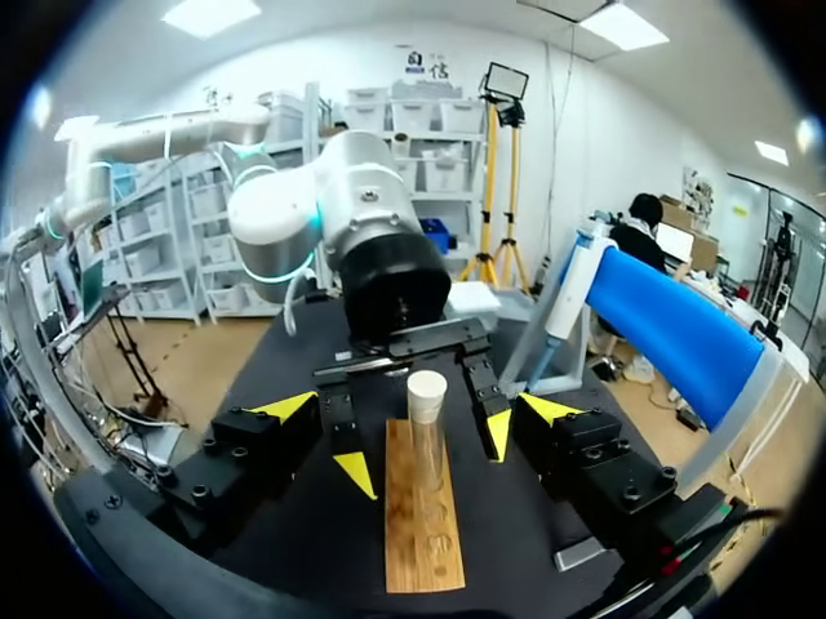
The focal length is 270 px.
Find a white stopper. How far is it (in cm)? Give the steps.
Location: (426, 386)
Opposite edges: (408, 397), (443, 397)
Apparent size = 443 - 408 = 35 px
Real size ≈ 1.9 cm
Depth = focal length * real size / apparent size = 270 * 1.9 / 35 = 14.7 cm
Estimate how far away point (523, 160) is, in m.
2.08
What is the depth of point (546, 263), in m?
2.44
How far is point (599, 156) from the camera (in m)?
2.06
